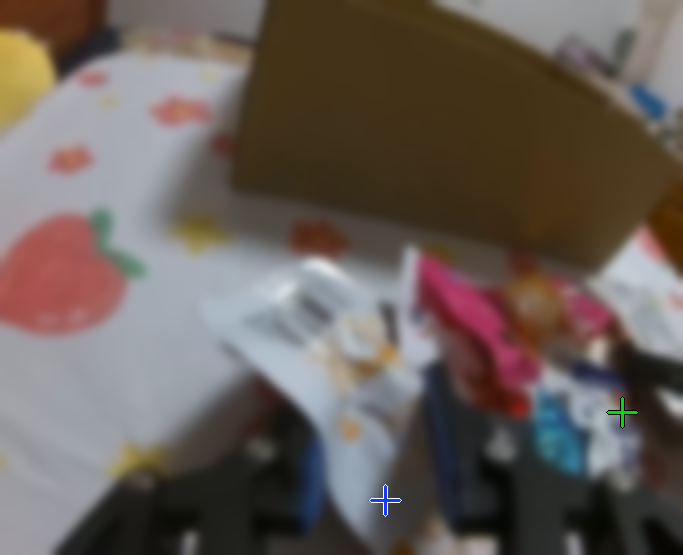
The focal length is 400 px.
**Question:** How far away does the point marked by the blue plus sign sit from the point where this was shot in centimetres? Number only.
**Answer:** 10

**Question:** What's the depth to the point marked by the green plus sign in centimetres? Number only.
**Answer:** 17

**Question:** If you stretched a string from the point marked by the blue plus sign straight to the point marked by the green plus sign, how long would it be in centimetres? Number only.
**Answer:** 16

